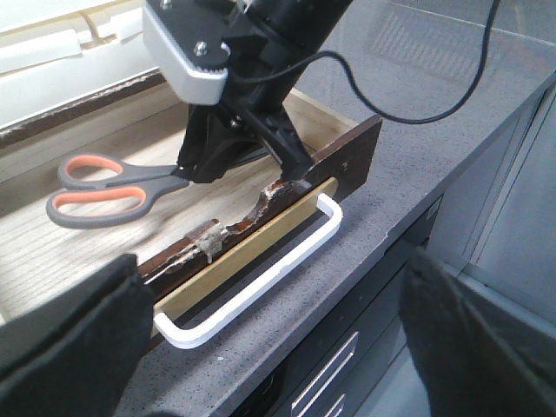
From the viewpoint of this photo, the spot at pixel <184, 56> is 9.5 inches away.
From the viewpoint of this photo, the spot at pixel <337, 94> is 29.3 inches away.
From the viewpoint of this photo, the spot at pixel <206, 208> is 15.0 inches away.
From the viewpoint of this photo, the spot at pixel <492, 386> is 3.7 inches away.
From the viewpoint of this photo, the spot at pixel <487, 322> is 3.8 inches away.
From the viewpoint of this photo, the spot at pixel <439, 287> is 4.4 inches away.
